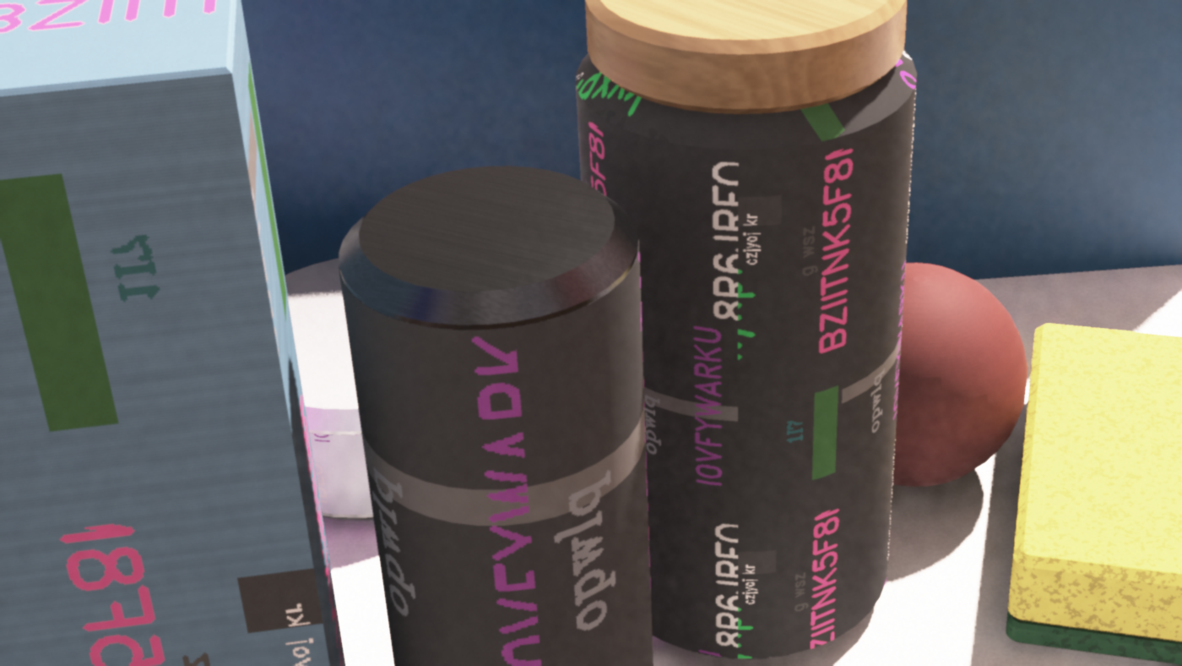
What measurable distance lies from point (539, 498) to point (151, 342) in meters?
0.072

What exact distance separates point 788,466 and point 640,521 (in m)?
0.049

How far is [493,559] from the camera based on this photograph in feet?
1.051

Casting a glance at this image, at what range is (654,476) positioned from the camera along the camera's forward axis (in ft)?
1.260

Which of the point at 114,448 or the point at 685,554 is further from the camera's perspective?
the point at 685,554

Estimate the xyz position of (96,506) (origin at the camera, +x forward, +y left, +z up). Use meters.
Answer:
(0.306, 0.085, -0.030)

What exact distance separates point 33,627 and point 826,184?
16.7 centimetres

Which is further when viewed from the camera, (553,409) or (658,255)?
(658,255)

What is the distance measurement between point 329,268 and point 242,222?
8.68 inches

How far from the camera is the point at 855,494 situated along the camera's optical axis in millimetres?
388

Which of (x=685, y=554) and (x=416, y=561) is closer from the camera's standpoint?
(x=416, y=561)

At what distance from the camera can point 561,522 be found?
0.319 meters

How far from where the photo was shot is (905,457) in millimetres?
436

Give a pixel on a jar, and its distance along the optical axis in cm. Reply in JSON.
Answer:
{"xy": [761, 299], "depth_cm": 35.2}

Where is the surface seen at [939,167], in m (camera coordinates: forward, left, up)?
(0.526, -0.103, 0.049)

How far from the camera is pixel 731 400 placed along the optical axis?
0.365 m

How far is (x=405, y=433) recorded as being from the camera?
0.311 metres

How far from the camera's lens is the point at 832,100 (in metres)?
0.338
